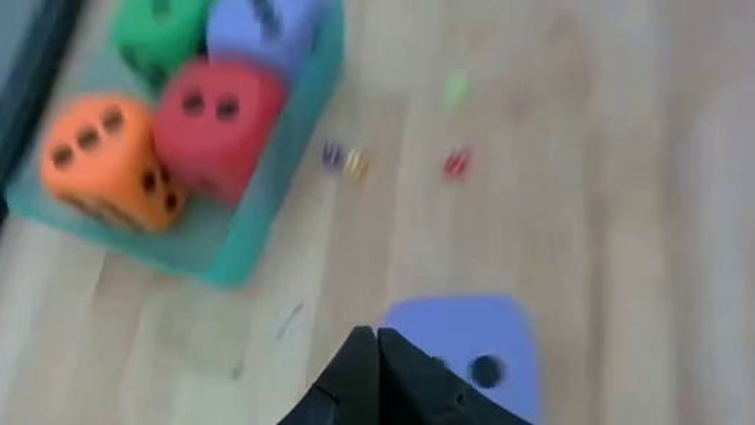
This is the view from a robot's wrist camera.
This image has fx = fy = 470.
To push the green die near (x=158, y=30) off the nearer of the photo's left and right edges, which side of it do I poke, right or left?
right
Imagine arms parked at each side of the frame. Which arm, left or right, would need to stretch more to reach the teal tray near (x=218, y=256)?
right
